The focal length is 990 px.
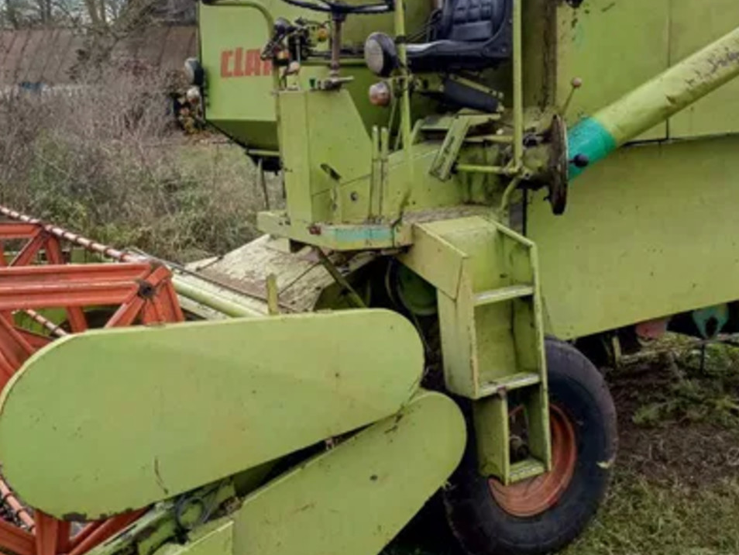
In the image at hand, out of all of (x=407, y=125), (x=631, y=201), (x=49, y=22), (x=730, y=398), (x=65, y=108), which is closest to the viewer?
(x=407, y=125)

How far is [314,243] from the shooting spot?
335cm

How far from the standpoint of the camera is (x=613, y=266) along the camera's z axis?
398 centimetres

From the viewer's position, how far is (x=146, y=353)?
246cm

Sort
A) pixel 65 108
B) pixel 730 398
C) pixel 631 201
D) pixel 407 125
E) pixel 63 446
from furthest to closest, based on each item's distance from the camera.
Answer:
1. pixel 65 108
2. pixel 730 398
3. pixel 631 201
4. pixel 407 125
5. pixel 63 446

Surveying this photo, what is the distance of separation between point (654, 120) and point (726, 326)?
5.61ft

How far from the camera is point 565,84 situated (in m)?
3.58

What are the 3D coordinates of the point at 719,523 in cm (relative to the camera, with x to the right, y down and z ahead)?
(132, 93, 377)

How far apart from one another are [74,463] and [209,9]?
2.70 meters

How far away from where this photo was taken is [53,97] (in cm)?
814

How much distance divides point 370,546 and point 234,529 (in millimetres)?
480

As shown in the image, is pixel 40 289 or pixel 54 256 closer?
pixel 40 289

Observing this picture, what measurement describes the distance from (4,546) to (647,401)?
11.1 feet

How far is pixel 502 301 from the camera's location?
3.32 m

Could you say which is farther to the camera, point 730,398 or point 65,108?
point 65,108

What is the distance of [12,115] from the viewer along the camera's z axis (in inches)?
280

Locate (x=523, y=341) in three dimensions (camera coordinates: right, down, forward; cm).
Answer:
(52, 22, 338)

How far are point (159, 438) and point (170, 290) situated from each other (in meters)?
0.43

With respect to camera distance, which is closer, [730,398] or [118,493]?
[118,493]

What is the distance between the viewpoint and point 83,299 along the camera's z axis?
2.60 meters

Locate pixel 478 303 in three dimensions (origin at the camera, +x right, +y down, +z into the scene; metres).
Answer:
(0.35, 0.08, 3.19)

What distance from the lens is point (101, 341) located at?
2381 mm

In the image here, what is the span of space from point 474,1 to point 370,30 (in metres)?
0.45
